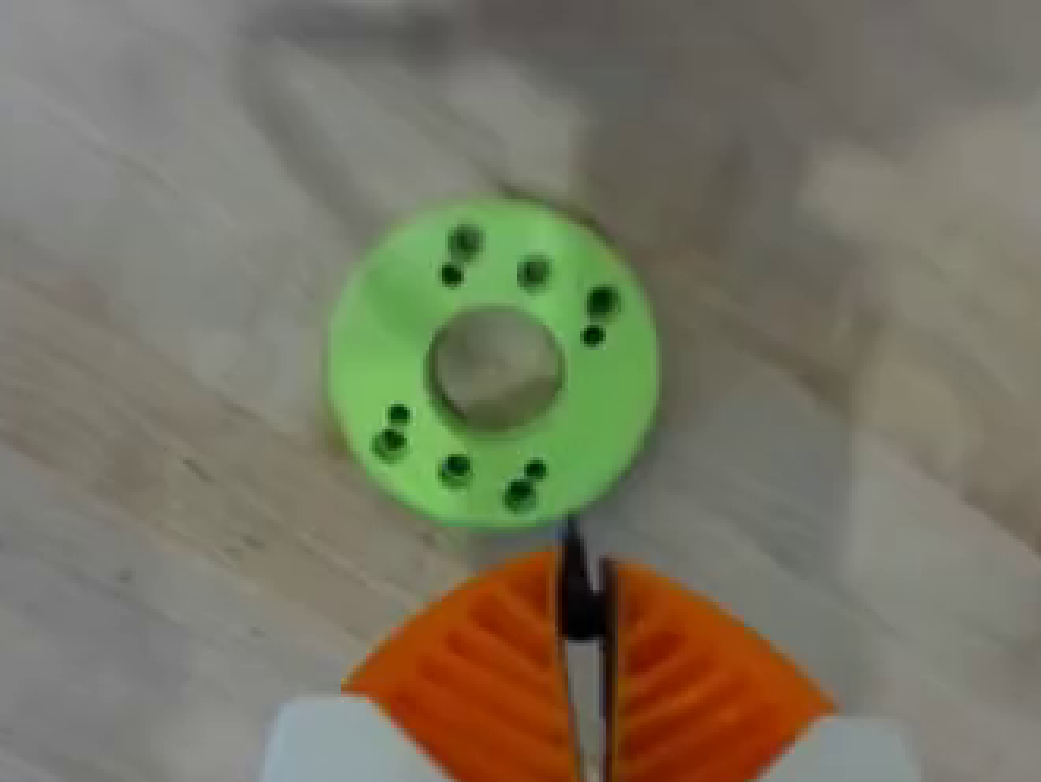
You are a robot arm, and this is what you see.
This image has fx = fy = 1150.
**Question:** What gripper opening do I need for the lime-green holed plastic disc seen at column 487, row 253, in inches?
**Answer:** Probably around 3.4 inches.

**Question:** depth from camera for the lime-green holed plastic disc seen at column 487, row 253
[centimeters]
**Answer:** Approximately 29.7 centimeters.

